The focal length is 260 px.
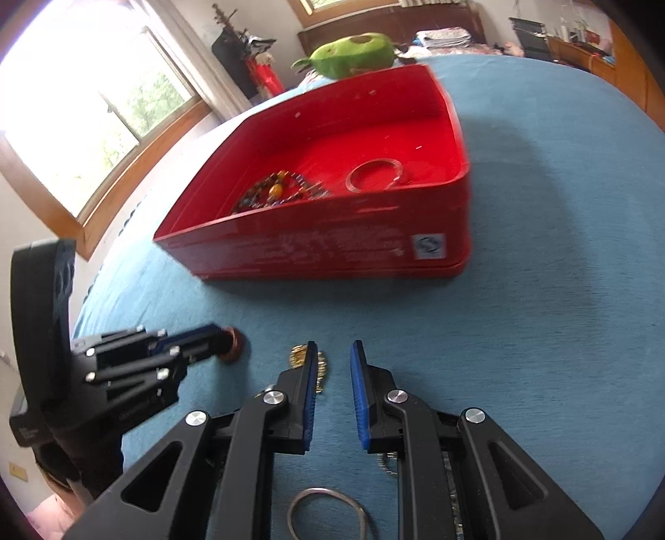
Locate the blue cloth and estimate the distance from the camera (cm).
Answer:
[539,290], 11.2 cm

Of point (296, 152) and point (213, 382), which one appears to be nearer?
point (213, 382)

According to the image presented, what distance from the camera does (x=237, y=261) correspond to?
180 millimetres

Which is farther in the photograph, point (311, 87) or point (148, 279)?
point (311, 87)

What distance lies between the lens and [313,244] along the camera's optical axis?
0.140 m

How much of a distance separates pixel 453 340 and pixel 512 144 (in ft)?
0.653

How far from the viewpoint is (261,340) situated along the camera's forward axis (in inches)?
6.71

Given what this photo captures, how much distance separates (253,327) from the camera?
17.9 cm

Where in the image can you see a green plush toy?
(357, 51)

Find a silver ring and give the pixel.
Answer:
(327,514)

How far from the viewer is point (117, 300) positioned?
33.1 cm

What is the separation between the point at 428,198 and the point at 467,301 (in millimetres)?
67

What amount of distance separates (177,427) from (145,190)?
1.703 m

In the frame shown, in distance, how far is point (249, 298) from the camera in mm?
196

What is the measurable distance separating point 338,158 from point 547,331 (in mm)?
246

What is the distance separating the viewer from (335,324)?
0.155 m

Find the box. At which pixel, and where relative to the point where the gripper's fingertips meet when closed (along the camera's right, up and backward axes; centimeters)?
(332, 244), offset (-0.1, 5.7, -0.8)

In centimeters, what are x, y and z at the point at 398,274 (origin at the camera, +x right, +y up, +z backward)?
(3.9, 0.5, -14.7)

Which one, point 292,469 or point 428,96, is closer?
point 292,469

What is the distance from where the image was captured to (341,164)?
243 mm

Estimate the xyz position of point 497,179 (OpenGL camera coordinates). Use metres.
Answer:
(0.131, 0.082, -0.159)

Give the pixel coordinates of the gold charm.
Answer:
(298, 355)
